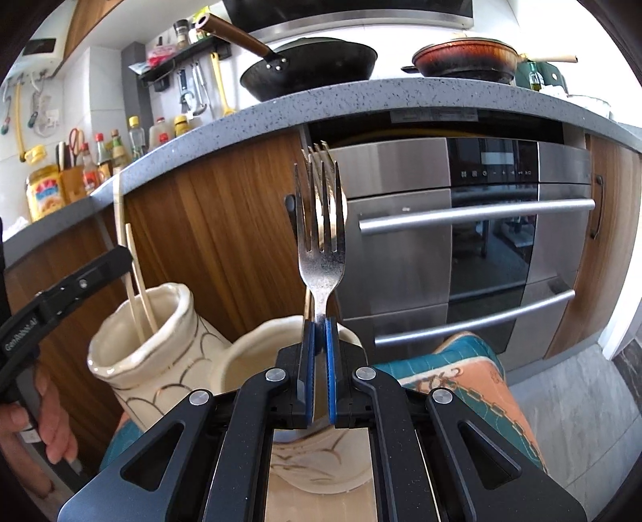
Depth ordering question: pixel (391, 403) in front of the fork at (321, 257) relative to the camera? (Y/N)
Y.
Camera-to-pixel (221, 104) range in centimeters? No need to be exact. Leave out the unit.
72
Compute the depth of pixel (154, 144) in camera coordinates. Measure in centimeters. No need to be exact. Leave out the unit.
66
How far away from the viewer does pixel (230, 173) sit in centimeters? No need to be exact. Leave out the unit.
33
Range to pixel (489, 278) in centimeters? No need to be exact. Leave out the unit.
38
Let me know whether pixel (191, 320) is farther from the camera than 6.2 cm. (Y/N)
Y.
What's the spatial distance between pixel (489, 278) and the fork at (321, 257) in centimeters? No need to be exact. Leave out the unit.
40
I'm checking: pixel (224, 310) further than 60 cm from the camera? (Y/N)
N.
